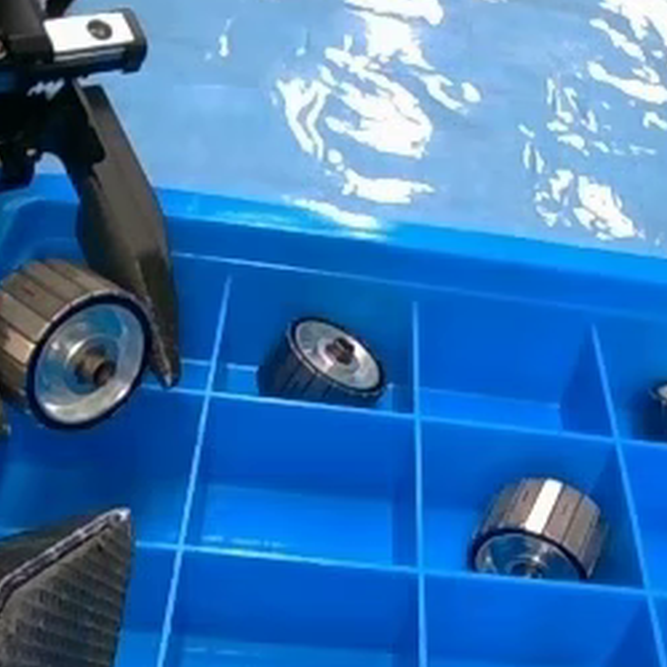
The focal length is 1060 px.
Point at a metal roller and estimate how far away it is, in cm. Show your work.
Location: (62, 334)
Opposite edges: (21, 404), (103, 281)
Span in the image = √((103 - 21)² + (404 - 281)²) = 148 px
Physical span ≈ 3.2 cm
Distance from the camera = focal length · physical span / span in the image = 1060 · 3.2 / 148 = 22.9 cm
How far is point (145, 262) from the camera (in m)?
0.256
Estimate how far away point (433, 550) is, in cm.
28.0
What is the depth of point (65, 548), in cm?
8.7
